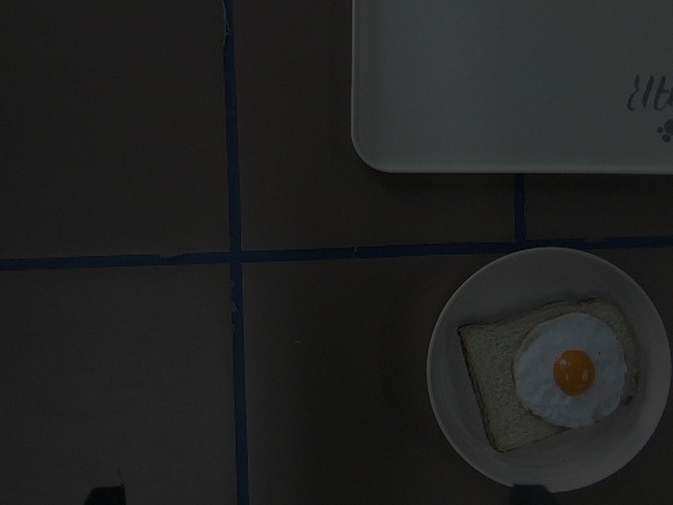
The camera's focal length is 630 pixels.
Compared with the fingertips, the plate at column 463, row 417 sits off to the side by 15.1 centimeters to the right.
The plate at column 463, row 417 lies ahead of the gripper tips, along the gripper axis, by 35.4 centimeters.
